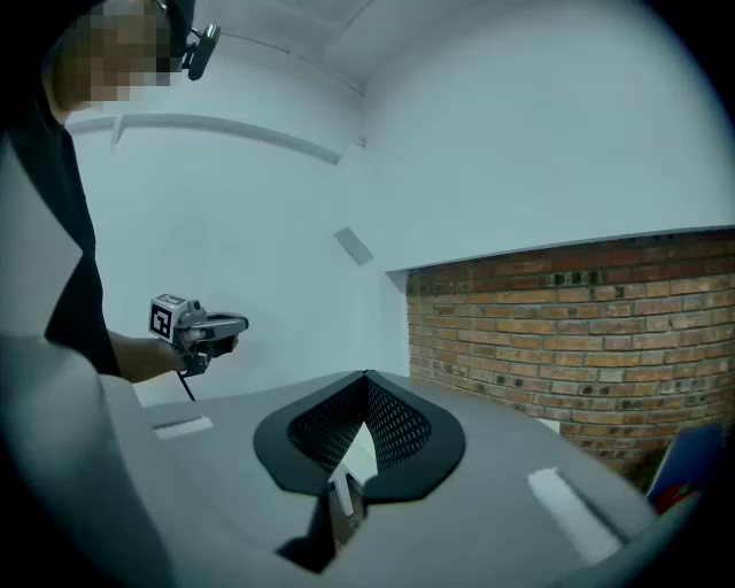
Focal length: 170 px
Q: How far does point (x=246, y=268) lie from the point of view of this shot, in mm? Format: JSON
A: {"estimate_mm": 655}
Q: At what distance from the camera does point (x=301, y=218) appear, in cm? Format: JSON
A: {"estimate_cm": 80.8}
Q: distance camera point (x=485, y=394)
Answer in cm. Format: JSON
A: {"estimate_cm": 62.1}
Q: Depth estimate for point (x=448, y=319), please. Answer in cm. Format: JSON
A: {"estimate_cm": 78.8}
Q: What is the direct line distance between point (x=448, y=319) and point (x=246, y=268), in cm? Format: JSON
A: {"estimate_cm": 95.7}
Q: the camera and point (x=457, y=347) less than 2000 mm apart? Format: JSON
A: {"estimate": true}
